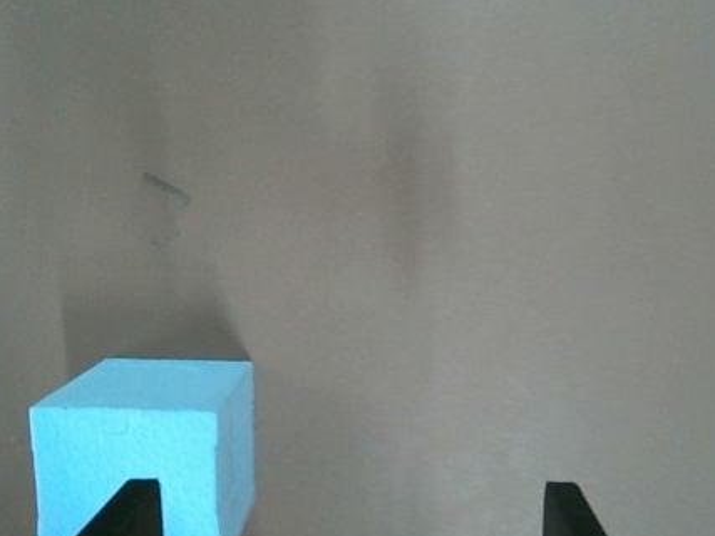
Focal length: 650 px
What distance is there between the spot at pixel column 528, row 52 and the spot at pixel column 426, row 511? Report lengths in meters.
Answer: 0.187 m
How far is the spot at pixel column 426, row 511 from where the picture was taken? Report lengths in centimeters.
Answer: 26.5 cm
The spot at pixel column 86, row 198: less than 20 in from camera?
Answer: Yes
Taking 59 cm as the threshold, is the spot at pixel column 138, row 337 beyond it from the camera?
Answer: No
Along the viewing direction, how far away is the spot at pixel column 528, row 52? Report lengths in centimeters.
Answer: 24.4 cm
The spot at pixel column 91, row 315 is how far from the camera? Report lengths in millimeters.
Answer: 260 mm
